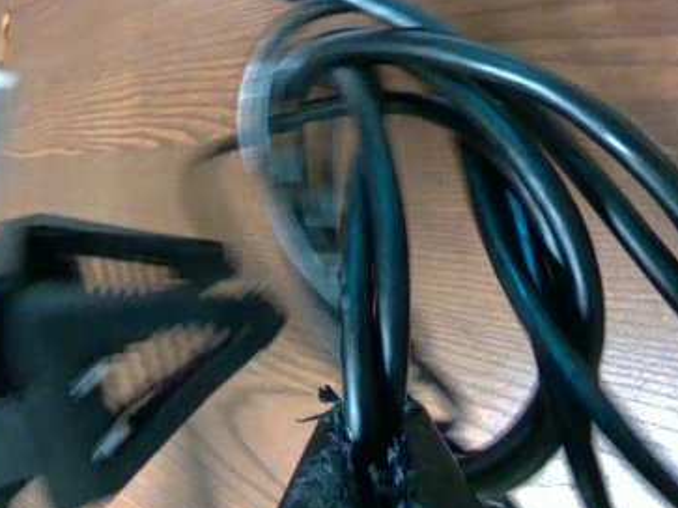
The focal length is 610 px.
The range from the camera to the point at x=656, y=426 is 27.0 cm.
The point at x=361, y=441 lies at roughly 8.4 cm from the camera.
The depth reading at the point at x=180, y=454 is 51.6 cm.
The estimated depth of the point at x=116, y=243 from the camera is 23.4 cm.
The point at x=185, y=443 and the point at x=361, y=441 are 46.7 cm apart.
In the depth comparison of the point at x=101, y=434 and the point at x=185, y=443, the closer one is the point at x=101, y=434.
